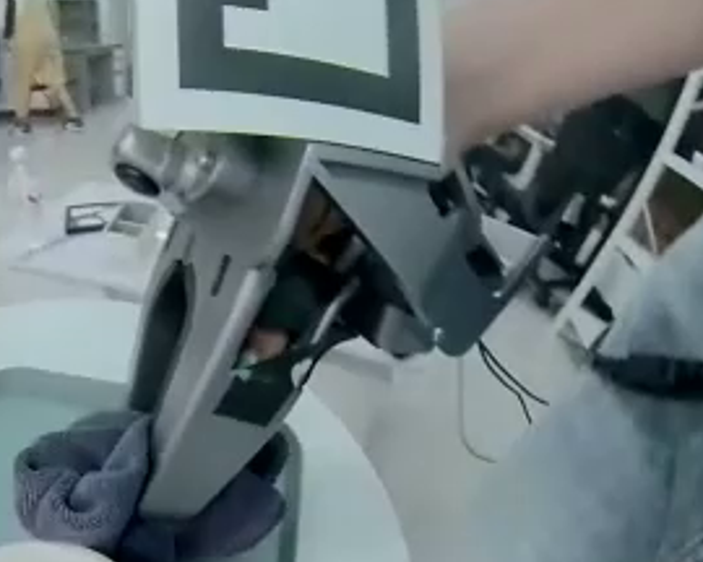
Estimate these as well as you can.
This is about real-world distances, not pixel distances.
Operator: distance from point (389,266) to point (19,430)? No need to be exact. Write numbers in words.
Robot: two hundred forty-nine millimetres
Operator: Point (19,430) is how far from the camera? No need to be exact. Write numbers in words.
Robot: one hundred eighty millimetres
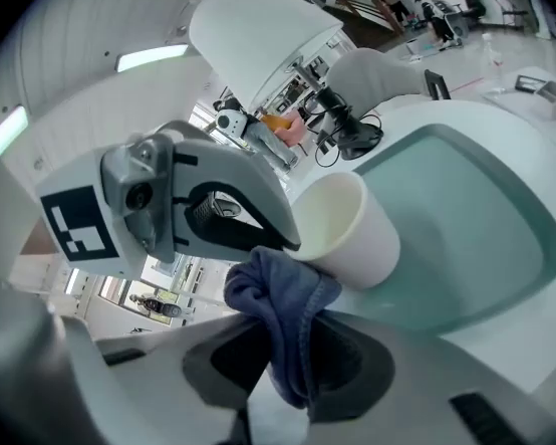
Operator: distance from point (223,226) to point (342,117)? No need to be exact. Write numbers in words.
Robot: two hundred seventy-six millimetres
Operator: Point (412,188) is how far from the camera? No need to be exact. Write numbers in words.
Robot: one hundred forty-three millimetres
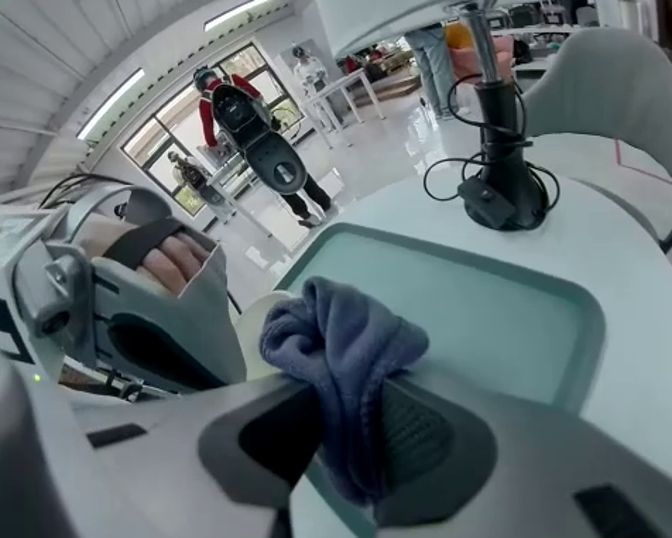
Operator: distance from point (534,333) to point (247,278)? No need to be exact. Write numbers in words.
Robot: two thousand one hundred ninety-six millimetres
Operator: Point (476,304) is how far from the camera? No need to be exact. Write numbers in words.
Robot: one hundred sixty-one millimetres
